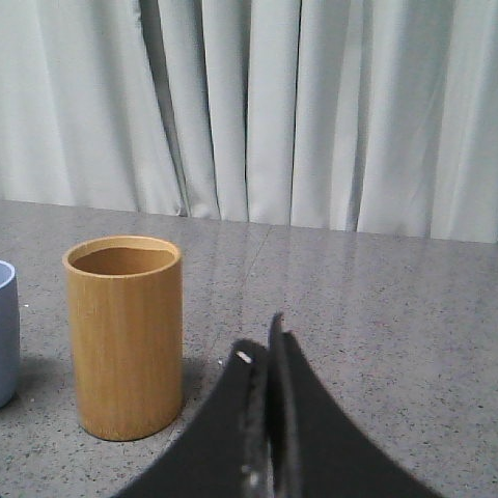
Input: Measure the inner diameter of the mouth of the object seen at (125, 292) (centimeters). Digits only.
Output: 7.8
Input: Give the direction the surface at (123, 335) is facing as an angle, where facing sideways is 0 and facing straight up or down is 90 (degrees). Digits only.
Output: 1
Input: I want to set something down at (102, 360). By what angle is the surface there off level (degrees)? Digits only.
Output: 89
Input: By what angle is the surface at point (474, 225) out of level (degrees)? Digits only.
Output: 90
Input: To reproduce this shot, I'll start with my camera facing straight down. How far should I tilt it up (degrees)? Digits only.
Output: 69
